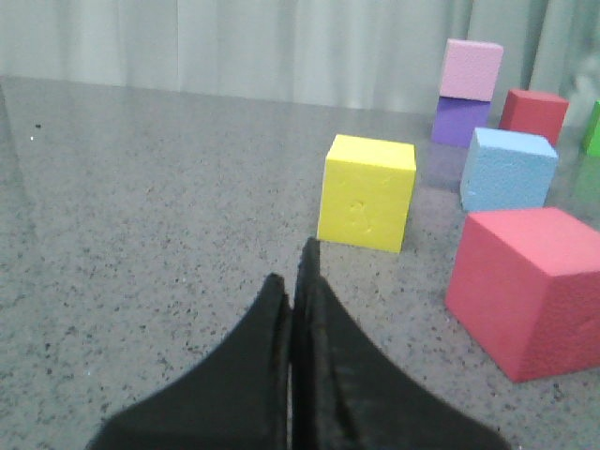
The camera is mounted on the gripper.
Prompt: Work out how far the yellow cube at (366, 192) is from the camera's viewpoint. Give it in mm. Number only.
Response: 311

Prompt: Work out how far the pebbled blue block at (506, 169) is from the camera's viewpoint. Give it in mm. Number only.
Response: 378

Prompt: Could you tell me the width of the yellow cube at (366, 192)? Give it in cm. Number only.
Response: 6.0

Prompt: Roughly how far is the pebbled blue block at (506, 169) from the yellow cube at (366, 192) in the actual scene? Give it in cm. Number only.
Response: 14.3

